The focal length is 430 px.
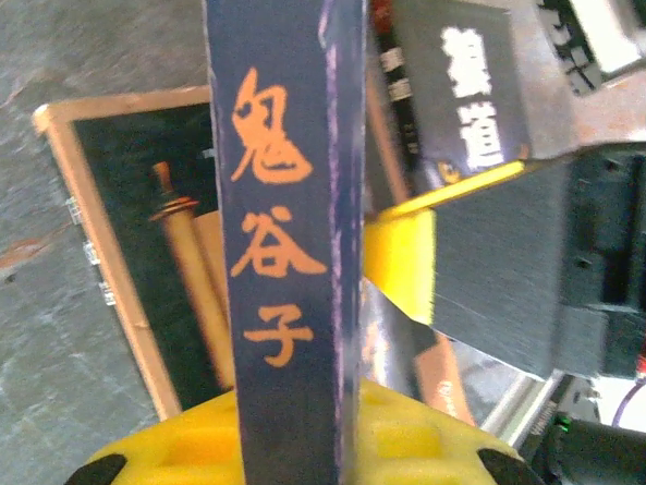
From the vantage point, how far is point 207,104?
0.502ft

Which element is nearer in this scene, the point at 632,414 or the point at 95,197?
the point at 95,197

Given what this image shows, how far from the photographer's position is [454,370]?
0.770ft

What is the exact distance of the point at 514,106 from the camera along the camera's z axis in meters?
0.329

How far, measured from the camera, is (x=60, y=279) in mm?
129

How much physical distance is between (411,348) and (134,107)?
16.1 cm

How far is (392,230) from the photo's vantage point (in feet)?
0.444

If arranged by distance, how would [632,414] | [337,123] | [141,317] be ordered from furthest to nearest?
1. [632,414]
2. [141,317]
3. [337,123]

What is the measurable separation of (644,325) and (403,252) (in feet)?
0.220

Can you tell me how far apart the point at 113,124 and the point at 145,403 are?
9.2 cm

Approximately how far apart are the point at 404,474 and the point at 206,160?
123mm

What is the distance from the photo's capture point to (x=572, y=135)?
475 millimetres

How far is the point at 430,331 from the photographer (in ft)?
0.733

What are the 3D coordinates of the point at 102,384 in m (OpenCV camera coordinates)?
(-0.071, 0.045, 0.134)

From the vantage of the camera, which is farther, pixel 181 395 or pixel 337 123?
pixel 181 395

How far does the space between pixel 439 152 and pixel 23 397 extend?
231mm

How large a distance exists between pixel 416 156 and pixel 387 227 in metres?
0.127

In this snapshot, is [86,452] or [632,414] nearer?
[86,452]

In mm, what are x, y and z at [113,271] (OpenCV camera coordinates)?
(-63, 9, 127)

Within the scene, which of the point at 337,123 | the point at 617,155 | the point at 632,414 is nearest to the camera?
the point at 337,123

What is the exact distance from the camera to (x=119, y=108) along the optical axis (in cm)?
13.2

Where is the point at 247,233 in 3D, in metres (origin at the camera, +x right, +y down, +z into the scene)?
(-0.009, -0.001, 0.049)

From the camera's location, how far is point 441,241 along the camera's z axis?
125mm
